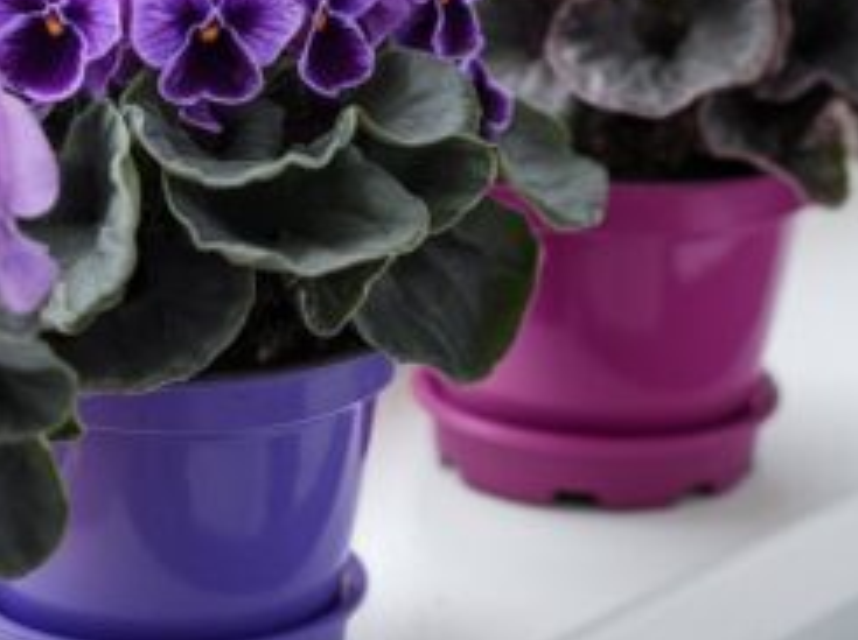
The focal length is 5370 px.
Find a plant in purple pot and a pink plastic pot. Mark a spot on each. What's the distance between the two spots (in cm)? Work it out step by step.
Plant in purple pot: pixel (222, 211), depth ≈ 140.8 cm
Pink plastic pot: pixel (632, 354), depth ≈ 166.5 cm
Offset in the image plane ≈ 13.3 cm
Depth offset = 166.5 − 140.8 = 25.7 cm
Total distance = √(offset in the image plane² + depth offset²) = √(13.3² + 25.7²) = 28.9 cm
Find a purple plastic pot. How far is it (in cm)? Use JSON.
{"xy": [197, 547], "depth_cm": 147.2}
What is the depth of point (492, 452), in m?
1.696
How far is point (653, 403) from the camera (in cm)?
167.8
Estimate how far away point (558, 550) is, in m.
1.658
